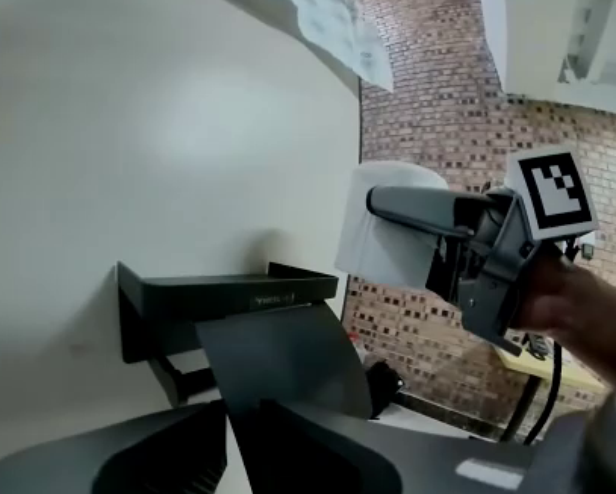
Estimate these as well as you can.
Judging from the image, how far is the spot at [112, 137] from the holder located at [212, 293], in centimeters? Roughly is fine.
Approximately 16 centimeters.
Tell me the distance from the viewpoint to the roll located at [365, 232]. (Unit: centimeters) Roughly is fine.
Looks like 21 centimeters.
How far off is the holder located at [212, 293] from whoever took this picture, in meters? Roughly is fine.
The depth is 0.11 meters.
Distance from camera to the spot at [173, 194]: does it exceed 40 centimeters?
no
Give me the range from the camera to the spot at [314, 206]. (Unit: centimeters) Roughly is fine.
36 centimeters, roughly.
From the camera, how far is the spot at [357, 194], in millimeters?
Close to 213 millimeters.
